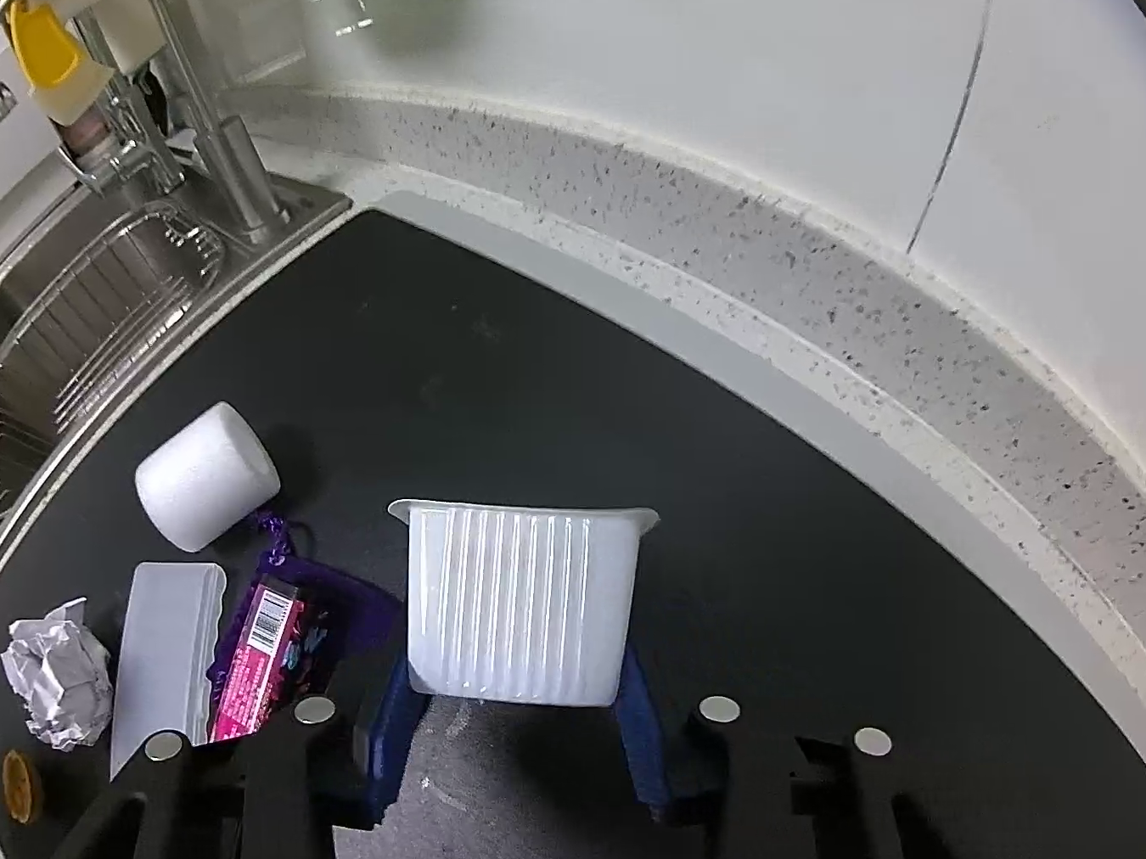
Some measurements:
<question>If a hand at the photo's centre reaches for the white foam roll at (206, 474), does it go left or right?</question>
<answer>Left</answer>
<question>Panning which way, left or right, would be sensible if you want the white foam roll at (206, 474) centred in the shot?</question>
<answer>Left</answer>
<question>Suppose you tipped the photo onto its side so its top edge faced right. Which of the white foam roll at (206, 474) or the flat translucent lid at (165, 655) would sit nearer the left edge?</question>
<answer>The flat translucent lid</answer>
